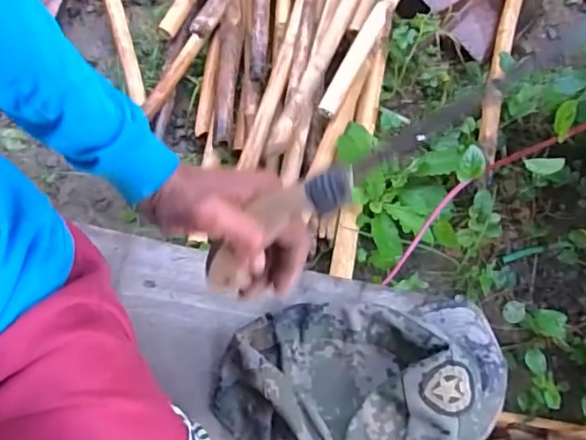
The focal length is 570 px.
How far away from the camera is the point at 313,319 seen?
0.542m

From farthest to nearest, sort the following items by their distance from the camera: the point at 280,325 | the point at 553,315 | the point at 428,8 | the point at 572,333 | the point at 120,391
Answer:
the point at 428,8
the point at 572,333
the point at 553,315
the point at 280,325
the point at 120,391

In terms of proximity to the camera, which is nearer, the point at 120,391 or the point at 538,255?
the point at 120,391

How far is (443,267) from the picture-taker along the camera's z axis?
971 millimetres

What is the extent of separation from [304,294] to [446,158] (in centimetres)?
53.7

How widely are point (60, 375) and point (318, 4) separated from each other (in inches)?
33.51

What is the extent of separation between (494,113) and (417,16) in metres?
0.245

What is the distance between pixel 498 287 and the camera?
97.3 cm

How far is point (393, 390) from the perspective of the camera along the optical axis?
1.686ft

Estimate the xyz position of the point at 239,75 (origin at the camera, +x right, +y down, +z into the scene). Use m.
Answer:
(-0.100, -0.270, 1.053)

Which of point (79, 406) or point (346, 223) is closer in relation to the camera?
point (79, 406)

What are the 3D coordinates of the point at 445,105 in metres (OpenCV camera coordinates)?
(0.288, -0.217, 1.079)

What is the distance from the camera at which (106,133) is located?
364mm

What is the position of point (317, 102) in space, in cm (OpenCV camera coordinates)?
(4.1, -20.0, 96.6)

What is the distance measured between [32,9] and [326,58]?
28.04 inches

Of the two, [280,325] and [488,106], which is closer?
[280,325]

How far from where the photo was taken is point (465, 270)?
96.6 centimetres

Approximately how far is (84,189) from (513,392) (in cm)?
81.2

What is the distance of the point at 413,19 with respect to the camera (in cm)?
108.8

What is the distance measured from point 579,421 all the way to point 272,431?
0.630 metres

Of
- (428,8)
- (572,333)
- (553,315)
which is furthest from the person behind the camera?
(428,8)

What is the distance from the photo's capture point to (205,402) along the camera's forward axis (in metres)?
0.533

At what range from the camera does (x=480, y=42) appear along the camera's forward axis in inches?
43.05
